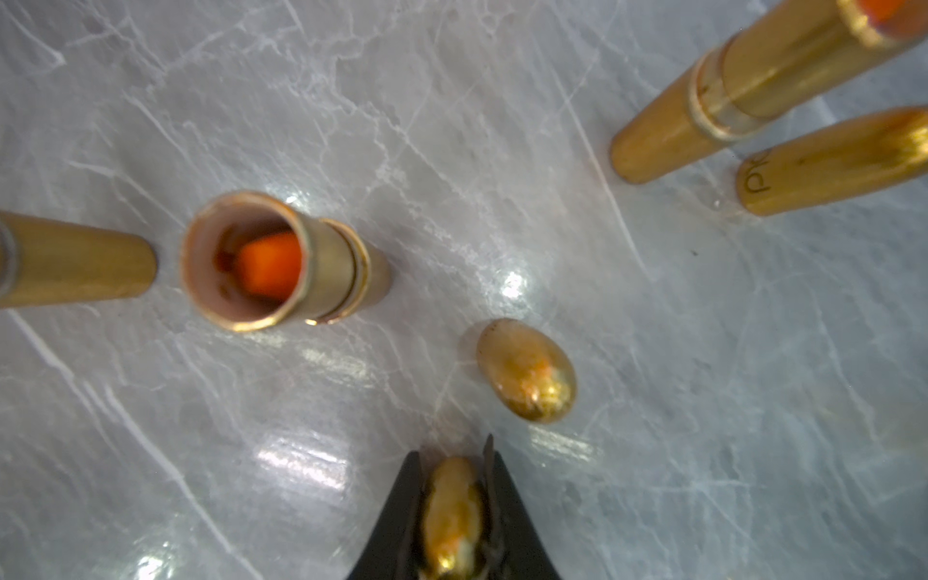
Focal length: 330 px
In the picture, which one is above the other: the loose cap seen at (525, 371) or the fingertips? The loose cap seen at (525, 371).
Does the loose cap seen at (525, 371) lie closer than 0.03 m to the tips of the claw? No.
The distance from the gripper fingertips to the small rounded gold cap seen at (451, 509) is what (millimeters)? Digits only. 18
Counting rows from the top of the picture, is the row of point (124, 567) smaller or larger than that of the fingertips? Larger.
